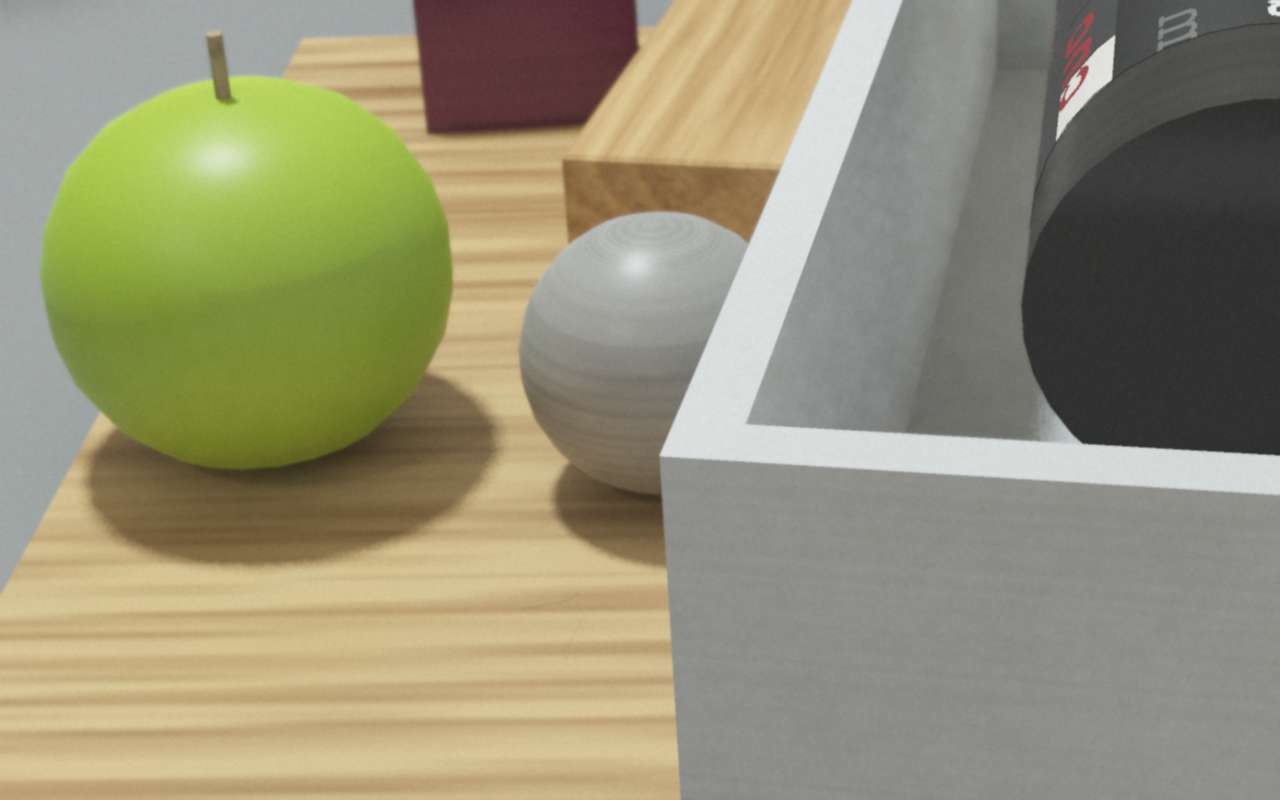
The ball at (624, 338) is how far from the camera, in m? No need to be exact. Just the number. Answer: 0.33
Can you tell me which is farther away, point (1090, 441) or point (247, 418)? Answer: point (247, 418)
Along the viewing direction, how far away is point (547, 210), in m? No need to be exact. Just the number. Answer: 0.46
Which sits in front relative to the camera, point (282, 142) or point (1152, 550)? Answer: point (1152, 550)
